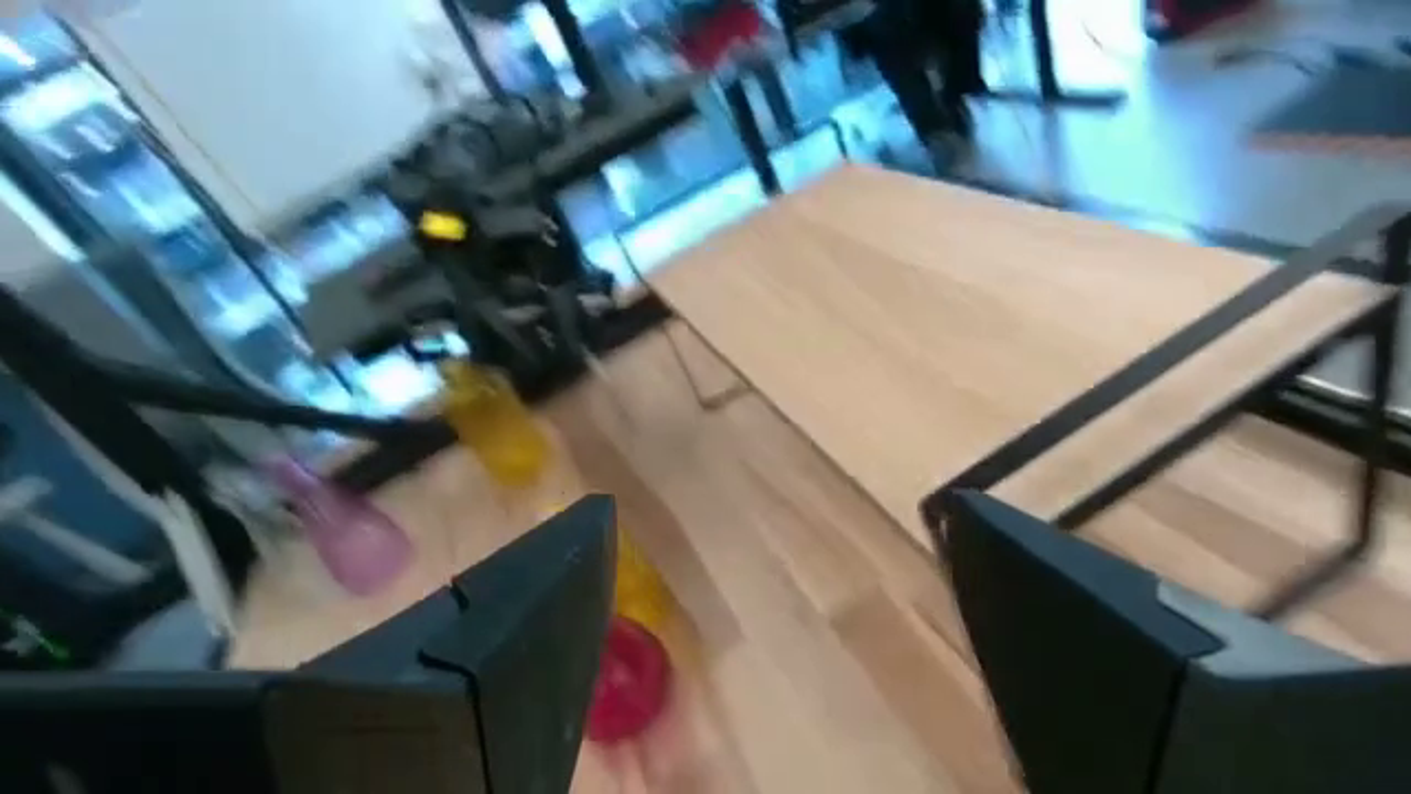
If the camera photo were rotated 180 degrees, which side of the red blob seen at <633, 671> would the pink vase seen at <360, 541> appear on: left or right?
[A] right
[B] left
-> [A] right
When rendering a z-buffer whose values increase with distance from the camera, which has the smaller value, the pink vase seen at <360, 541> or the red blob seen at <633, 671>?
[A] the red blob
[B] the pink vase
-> [A] the red blob
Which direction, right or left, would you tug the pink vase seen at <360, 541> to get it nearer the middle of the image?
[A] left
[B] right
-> [B] right
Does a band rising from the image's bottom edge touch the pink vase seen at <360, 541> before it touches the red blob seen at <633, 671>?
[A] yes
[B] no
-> [B] no
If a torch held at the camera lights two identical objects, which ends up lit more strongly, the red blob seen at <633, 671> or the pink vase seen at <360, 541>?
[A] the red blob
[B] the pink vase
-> [A] the red blob
